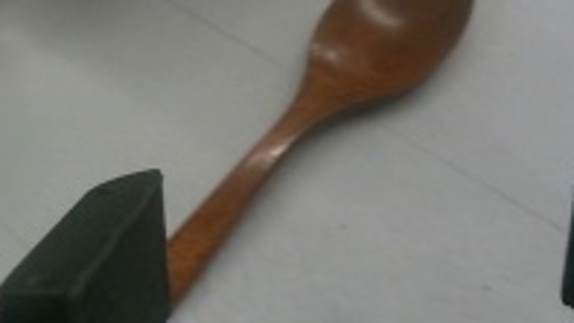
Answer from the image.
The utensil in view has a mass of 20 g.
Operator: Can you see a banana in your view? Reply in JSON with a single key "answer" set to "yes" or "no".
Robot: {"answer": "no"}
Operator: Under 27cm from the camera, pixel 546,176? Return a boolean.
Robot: true
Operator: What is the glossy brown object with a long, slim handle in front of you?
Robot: It is a wooden spoon.
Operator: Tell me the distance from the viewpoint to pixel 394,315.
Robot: 15.9cm
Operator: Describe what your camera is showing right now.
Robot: A shiny brown wooden spoon lies diagonally on a pale surface with thin lines, with dark gripper fingers at the left and right edges.
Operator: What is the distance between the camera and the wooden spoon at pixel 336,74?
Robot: 18.8cm
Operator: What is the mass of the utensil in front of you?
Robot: 20 g
